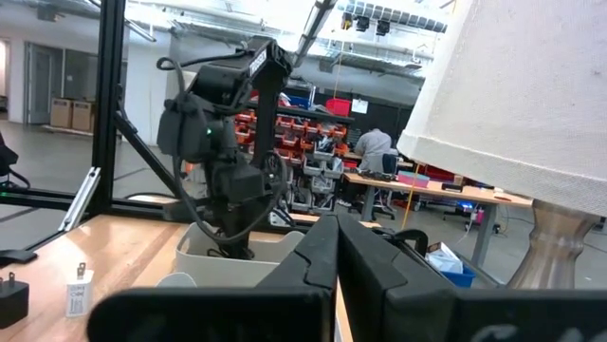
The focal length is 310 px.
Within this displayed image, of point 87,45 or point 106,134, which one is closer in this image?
point 106,134

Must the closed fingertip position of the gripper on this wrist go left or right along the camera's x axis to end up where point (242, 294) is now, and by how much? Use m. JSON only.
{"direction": "left", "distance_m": 0.018}

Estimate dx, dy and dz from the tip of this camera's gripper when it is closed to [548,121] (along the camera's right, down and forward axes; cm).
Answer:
(10.4, -4.3, 3.3)

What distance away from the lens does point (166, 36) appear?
15.035 ft

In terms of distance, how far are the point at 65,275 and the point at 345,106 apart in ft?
8.44

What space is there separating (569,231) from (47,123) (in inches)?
234.28

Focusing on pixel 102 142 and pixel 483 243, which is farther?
pixel 483 243

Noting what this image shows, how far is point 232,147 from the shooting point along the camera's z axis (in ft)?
1.42

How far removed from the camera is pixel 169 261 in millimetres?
538

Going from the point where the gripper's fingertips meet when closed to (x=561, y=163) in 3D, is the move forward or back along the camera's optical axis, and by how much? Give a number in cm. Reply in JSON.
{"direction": "forward", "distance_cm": 2.8}

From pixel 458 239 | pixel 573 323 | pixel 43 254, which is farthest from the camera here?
pixel 458 239

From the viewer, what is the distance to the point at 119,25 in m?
0.67

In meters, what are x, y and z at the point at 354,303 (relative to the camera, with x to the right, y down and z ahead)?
(0.013, 0.034, 0.079)

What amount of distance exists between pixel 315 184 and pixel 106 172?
169.8 centimetres

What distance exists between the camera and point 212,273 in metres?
0.41

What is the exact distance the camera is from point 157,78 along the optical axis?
4.62 m

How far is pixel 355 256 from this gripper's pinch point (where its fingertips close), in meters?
0.03

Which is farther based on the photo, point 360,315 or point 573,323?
point 360,315

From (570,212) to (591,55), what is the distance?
0.13m

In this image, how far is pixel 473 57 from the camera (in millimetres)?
174

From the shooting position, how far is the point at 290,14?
4240mm

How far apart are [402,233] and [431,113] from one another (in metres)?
0.65

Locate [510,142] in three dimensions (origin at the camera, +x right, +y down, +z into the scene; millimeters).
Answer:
(103, -15, 152)

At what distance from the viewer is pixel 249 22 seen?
4.44 m

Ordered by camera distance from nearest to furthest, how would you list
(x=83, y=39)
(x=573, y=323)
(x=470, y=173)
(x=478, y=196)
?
(x=573, y=323)
(x=470, y=173)
(x=478, y=196)
(x=83, y=39)

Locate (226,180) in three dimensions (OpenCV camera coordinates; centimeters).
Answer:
(-10.8, 1.1, 42.2)

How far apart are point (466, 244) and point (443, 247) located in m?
0.94
